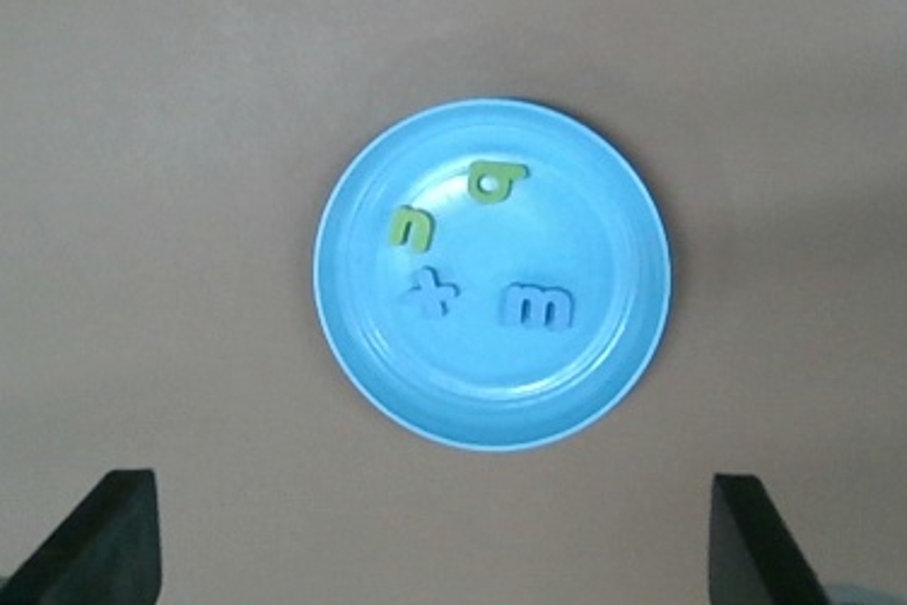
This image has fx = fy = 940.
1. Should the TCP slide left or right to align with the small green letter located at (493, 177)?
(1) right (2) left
1
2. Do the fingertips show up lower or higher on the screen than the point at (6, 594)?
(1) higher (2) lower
1
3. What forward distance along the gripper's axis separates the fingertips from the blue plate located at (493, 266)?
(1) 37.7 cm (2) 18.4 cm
1
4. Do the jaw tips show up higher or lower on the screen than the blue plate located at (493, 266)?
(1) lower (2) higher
1
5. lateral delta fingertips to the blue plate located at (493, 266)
1.0 cm right.
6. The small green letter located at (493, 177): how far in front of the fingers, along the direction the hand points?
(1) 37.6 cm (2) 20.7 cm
1
